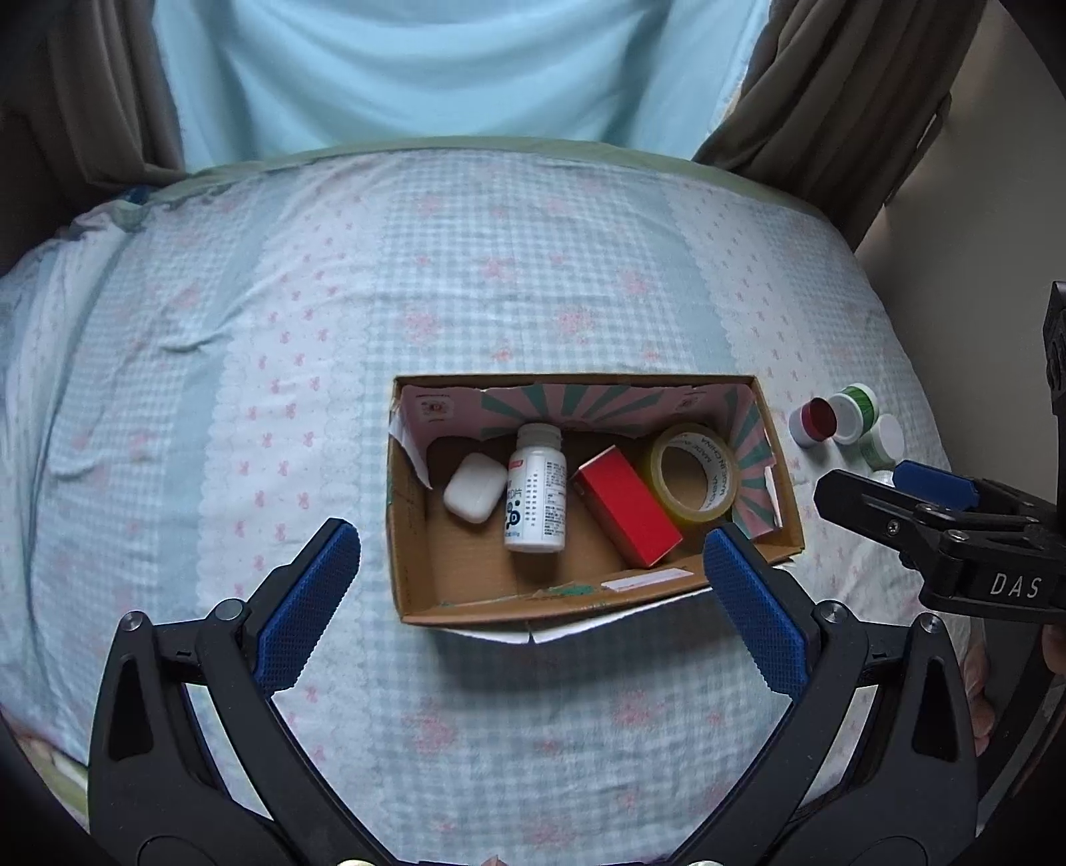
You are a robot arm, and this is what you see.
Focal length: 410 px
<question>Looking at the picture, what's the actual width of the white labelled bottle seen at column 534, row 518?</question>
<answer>4.6 centimetres</answer>
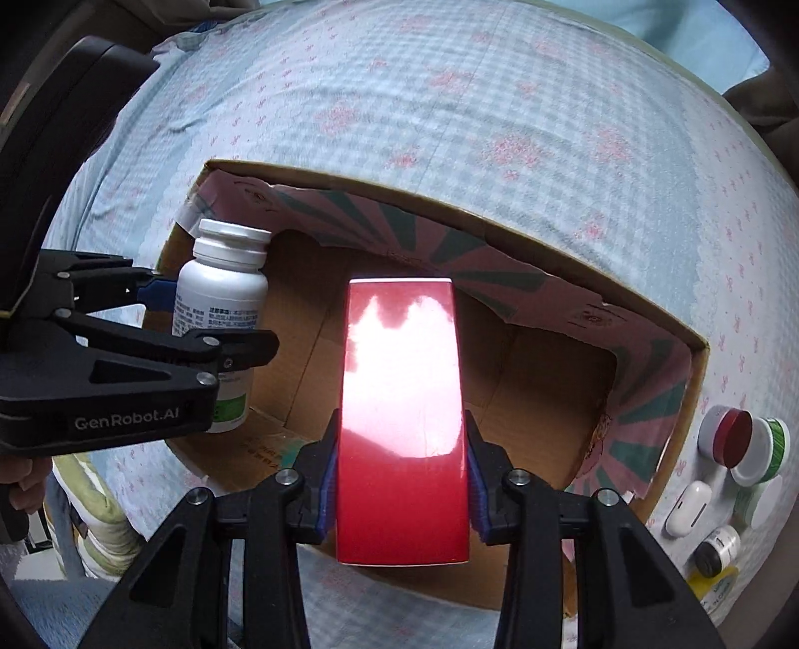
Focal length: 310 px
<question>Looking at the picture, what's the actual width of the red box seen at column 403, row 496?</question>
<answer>3.9 centimetres</answer>
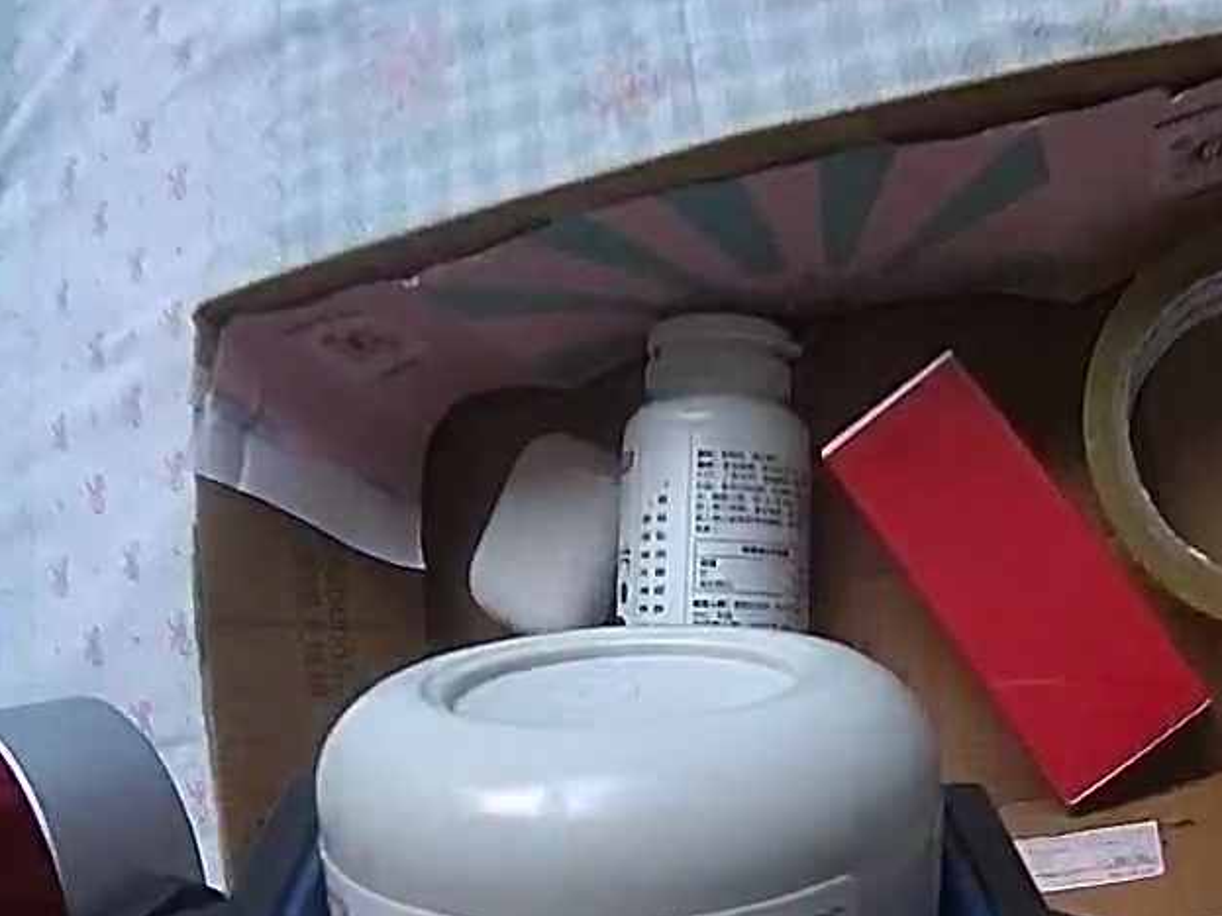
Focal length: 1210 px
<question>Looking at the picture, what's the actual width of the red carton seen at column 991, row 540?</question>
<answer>4.0 centimetres</answer>
